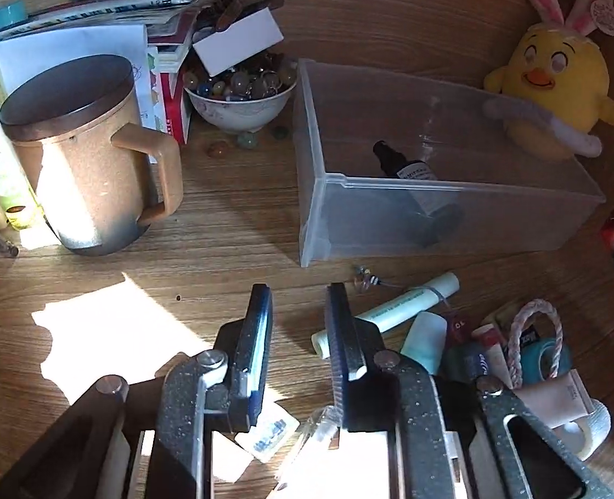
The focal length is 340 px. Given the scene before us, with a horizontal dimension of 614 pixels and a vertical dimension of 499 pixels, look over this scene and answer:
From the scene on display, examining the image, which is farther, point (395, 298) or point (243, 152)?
point (243, 152)

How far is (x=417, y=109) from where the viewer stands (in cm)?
30.6

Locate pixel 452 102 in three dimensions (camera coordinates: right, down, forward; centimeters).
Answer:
(15.1, -14.6, 29.9)

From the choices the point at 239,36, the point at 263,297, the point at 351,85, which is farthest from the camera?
the point at 351,85

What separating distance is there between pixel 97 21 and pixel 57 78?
49 mm

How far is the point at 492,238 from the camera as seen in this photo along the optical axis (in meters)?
0.233

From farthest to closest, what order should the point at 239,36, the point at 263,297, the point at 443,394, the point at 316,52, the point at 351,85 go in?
the point at 316,52 > the point at 351,85 > the point at 239,36 > the point at 263,297 > the point at 443,394

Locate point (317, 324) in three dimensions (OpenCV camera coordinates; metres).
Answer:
(0.006, 0.046, 0.203)

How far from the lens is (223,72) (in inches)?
10.49

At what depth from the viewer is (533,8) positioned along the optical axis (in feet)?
0.973

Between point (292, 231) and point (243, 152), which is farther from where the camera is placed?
point (243, 152)

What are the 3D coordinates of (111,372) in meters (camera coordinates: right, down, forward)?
(-0.112, 0.075, 0.164)

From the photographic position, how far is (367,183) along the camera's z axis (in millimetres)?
172

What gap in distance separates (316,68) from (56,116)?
21.9 cm

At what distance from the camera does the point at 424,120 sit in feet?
1.046

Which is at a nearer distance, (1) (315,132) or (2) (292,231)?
(1) (315,132)

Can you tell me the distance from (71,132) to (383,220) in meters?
0.182

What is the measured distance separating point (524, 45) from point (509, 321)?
353mm

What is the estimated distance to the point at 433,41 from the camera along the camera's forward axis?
0.338 m

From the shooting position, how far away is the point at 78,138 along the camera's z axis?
0.442ft

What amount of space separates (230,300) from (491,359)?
0.166m

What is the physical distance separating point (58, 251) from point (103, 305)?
6.6 cm

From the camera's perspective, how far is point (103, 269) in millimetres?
204
